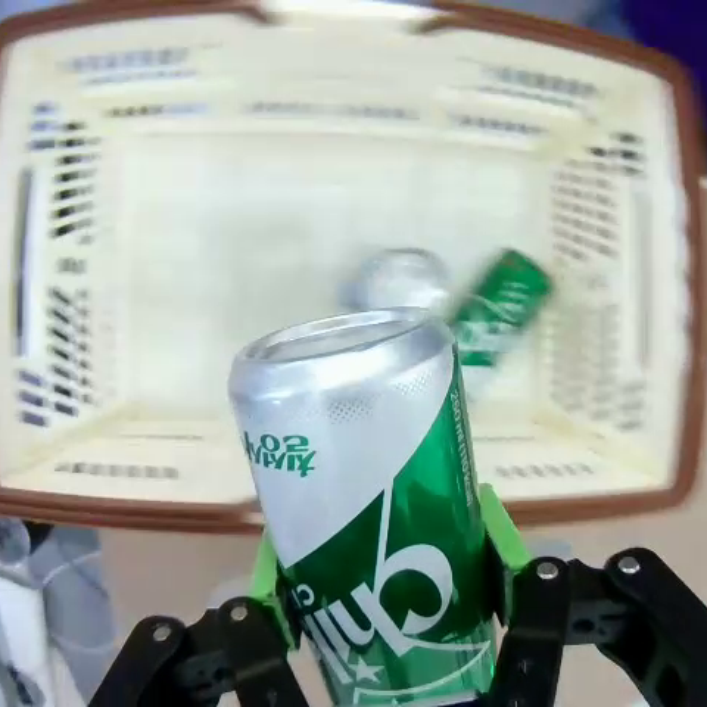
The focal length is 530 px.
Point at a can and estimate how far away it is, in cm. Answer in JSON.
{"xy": [349, 401], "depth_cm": 9.5}
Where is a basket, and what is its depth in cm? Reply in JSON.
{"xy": [186, 170], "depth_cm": 39.9}
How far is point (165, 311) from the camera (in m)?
0.408
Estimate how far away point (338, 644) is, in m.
0.109
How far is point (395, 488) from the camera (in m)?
0.099
